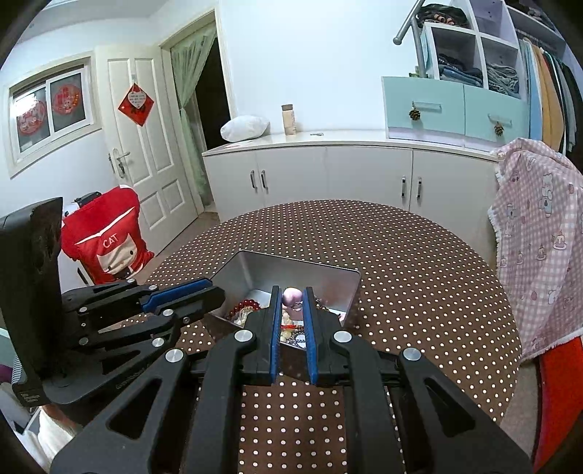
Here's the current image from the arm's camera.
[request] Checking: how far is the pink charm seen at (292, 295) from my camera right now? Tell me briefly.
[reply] Somewhere near 12.2cm.
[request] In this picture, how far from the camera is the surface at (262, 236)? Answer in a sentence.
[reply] The depth is 41.2cm.
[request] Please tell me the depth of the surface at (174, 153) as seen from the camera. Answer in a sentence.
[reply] The camera is 192.0cm from the surface at (174, 153).
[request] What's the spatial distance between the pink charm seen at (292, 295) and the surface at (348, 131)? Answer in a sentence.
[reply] My estimate is 127.0cm.
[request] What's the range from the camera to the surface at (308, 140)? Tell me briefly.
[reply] Looks like 99.2cm.
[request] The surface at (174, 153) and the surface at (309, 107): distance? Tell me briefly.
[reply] 144.8cm
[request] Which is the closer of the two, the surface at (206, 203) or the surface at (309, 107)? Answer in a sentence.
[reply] The surface at (309, 107) is nearer the lens.
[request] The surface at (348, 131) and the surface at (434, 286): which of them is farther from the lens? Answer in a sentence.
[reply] The surface at (348, 131) lies farther out.
